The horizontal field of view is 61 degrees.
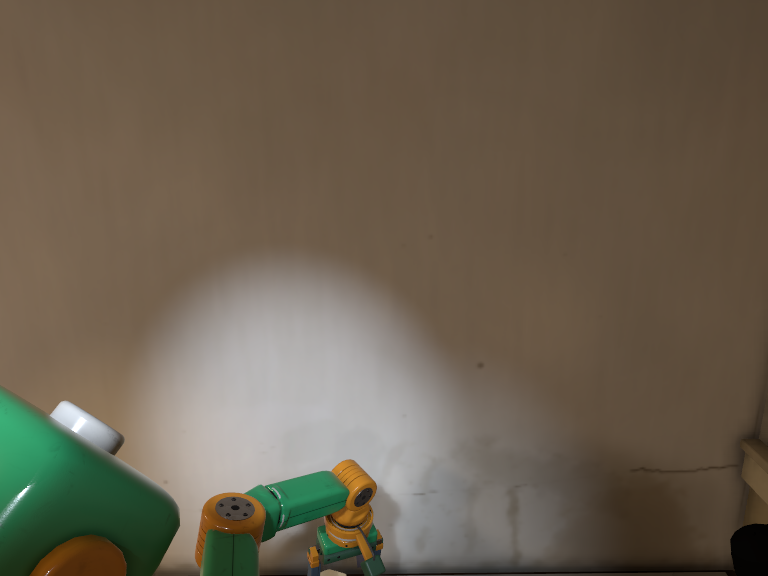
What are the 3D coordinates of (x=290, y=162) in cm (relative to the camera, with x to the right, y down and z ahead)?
(-14.0, -18.7, 96.9)

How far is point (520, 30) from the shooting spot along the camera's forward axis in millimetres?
919

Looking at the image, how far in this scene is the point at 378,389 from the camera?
3.538 feet

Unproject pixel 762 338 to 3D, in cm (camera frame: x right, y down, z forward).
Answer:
(61.9, 8.3, 106.1)

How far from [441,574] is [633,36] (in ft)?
3.12

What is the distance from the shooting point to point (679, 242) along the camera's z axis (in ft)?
3.32

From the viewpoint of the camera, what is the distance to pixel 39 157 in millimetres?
962

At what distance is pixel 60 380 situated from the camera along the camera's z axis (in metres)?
1.07

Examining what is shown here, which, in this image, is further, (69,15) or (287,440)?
(287,440)

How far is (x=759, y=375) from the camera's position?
1.08 metres

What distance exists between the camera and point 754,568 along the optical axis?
84.0 centimetres

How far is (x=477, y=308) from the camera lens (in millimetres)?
1039

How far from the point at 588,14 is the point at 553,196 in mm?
259

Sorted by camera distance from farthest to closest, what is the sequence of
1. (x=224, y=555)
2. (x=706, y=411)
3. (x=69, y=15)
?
(x=706, y=411), (x=69, y=15), (x=224, y=555)

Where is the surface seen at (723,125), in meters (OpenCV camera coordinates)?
(0.503, -0.241, 0.961)

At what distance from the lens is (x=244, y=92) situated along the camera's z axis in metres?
0.94

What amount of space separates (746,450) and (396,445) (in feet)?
1.93

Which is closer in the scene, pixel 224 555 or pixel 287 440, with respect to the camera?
pixel 224 555

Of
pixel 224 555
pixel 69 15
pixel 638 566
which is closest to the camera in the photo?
pixel 224 555

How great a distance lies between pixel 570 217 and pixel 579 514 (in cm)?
53.9

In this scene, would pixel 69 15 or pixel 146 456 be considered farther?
pixel 146 456

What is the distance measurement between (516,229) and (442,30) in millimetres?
312

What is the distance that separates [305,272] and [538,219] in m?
0.37
